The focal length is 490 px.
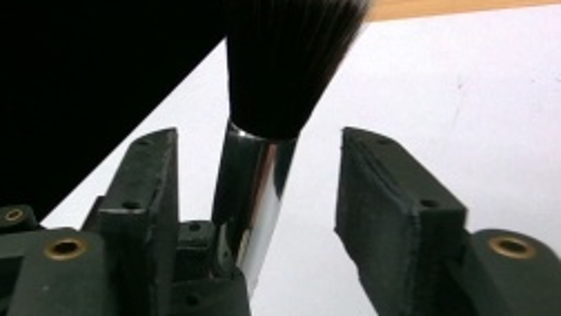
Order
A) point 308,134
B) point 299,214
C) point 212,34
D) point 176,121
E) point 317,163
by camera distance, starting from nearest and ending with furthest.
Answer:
point 299,214 → point 317,163 → point 308,134 → point 176,121 → point 212,34

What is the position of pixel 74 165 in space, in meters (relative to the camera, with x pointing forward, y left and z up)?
(1.250, 0.556, -0.022)

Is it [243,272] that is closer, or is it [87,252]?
[87,252]

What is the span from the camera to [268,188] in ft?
0.321

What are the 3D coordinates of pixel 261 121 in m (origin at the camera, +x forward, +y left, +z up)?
(0.091, 0.004, 0.007)

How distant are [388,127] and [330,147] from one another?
0.045 metres

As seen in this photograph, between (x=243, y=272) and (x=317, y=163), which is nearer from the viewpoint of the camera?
(x=243, y=272)

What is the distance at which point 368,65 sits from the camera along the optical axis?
1.459 feet

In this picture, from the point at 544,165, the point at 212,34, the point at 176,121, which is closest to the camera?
the point at 544,165

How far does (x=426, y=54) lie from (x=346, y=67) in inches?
2.90

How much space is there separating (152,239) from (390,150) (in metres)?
0.049

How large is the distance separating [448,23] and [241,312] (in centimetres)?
39.7

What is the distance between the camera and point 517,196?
28.2 cm

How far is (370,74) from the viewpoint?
1.423 ft

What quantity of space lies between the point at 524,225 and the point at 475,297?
223mm

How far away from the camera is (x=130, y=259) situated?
0.237 ft

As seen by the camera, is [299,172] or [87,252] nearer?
[87,252]

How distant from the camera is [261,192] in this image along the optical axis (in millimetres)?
98

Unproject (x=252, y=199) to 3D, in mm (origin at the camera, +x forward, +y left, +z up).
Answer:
(99, 6, -8)

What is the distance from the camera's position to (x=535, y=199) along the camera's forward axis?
0.277 metres

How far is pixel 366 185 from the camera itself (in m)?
0.091

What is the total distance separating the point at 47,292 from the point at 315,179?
0.310 meters

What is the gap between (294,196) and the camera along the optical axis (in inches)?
14.22
